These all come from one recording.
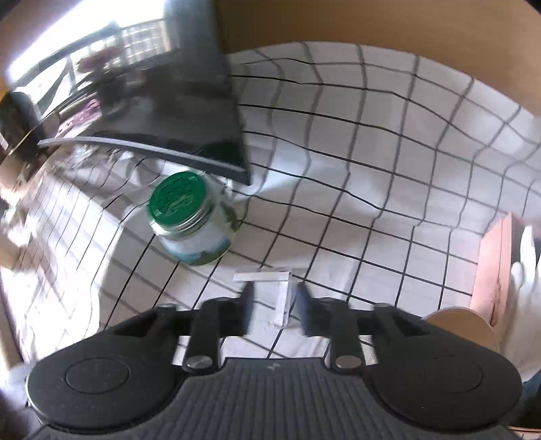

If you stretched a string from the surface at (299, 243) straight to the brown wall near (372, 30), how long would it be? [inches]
Measured point to point, the surface at (299, 243) and the brown wall near (372, 30) are 8.9 inches apart.
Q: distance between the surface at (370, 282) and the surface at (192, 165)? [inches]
The 3D distance between the surface at (370, 282) and the surface at (192, 165) comes to 8.1 inches.
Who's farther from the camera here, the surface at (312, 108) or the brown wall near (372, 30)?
Between the surface at (312, 108) and the brown wall near (372, 30), the greater distance from the camera belongs to the surface at (312, 108).
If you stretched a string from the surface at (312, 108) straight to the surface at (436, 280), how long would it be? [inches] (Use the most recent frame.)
A straight line from the surface at (312, 108) to the surface at (436, 280) would be 8.6 inches long.
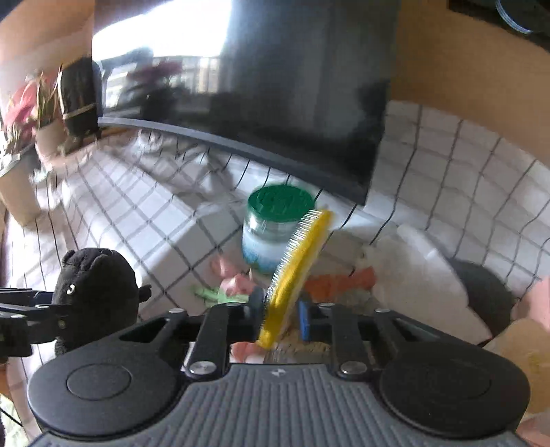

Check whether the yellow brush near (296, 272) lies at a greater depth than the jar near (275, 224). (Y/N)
N
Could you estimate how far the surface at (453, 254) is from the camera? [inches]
From the viewpoint of this photo, the surface at (453, 254) is 9.0 inches away.
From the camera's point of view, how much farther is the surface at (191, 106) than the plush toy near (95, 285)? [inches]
The surface at (191, 106) is farther from the camera than the plush toy near (95, 285) by 6.8 inches.
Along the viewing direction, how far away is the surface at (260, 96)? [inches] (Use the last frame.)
The surface at (260, 96) appears at a camera distance of 8.7 inches.
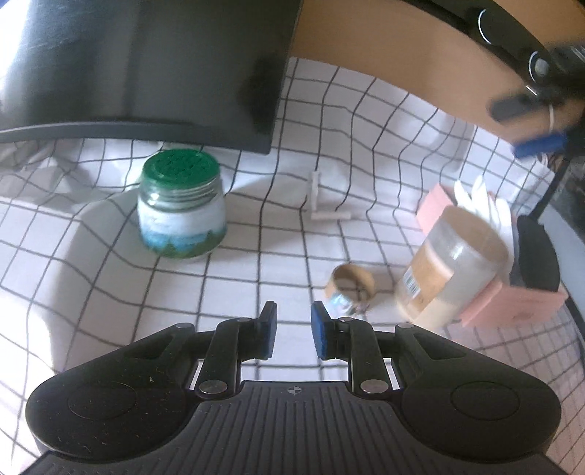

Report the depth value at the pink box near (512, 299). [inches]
Along the camera's viewing axis, the pink box near (512, 299) is 8.6 inches out.
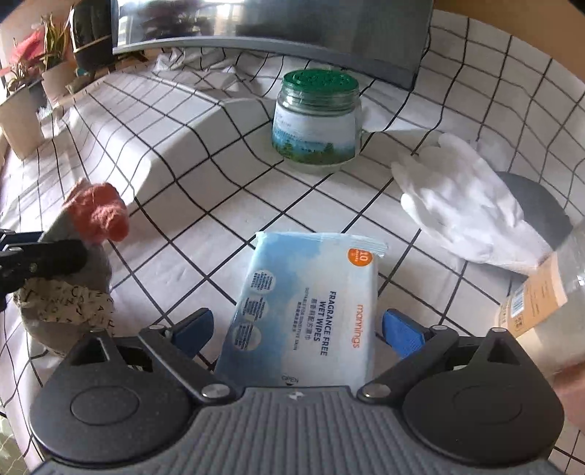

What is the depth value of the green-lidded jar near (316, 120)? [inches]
The picture puts the green-lidded jar near (316, 120) at a depth of 7.7 inches.
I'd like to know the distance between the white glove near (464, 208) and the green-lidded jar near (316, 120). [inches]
The distance of the white glove near (464, 208) from the green-lidded jar near (316, 120) is about 5.5 inches.
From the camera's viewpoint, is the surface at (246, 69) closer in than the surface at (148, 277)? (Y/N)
N
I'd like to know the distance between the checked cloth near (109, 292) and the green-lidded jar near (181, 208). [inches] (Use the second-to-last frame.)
The checked cloth near (109, 292) and the green-lidded jar near (181, 208) sit about 3.6 inches from each other.
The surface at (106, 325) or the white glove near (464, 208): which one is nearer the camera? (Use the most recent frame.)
In the comparison between the surface at (106, 325) and the white glove near (464, 208), the closer to the camera is the surface at (106, 325).
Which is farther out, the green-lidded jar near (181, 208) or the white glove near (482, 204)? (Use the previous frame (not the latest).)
Given the green-lidded jar near (181, 208) and the white glove near (482, 204), the farther one from the lens is the white glove.
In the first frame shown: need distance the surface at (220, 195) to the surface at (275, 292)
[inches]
Between the surface at (220, 195) and the surface at (275, 292), the distance is 4.4 inches.
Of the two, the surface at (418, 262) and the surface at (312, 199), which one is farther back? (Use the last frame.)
As for the surface at (418, 262) and the surface at (312, 199), the farther away is the surface at (312, 199).
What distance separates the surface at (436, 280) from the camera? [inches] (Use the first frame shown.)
The surface at (436, 280) is at a depth of 8.7 inches.
